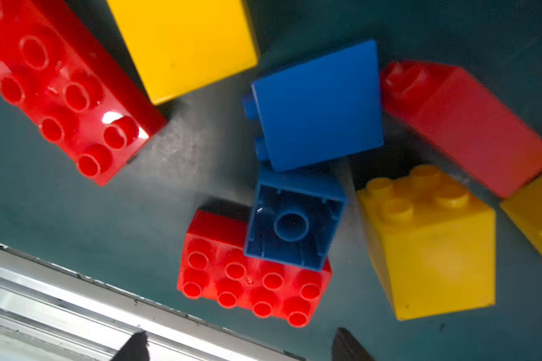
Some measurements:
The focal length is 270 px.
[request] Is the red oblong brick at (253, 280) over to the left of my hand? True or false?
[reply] False.
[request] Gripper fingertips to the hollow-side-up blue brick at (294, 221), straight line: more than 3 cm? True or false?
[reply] True.
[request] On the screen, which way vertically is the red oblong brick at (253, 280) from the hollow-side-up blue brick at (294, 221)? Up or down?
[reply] down
